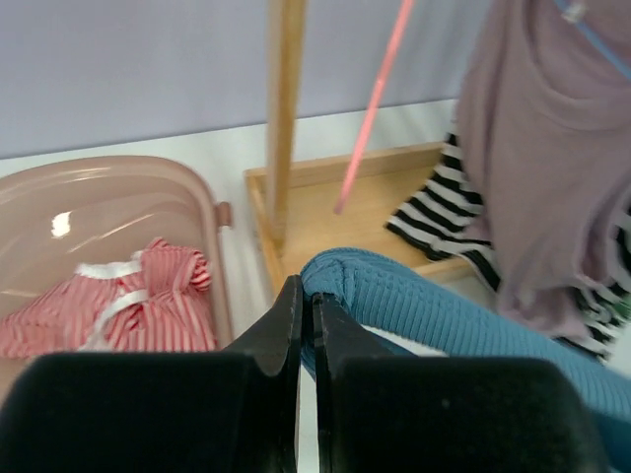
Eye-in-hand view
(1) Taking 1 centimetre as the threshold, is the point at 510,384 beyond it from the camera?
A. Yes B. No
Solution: A.
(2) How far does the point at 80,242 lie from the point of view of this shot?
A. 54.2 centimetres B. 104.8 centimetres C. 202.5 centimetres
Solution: A.
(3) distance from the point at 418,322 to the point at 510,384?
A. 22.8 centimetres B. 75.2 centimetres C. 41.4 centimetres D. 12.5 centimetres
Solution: D.
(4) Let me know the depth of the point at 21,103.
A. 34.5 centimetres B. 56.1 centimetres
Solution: B.
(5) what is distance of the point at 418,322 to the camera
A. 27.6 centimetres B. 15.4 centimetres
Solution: B.
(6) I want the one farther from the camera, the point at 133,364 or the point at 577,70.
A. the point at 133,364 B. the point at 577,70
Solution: B.
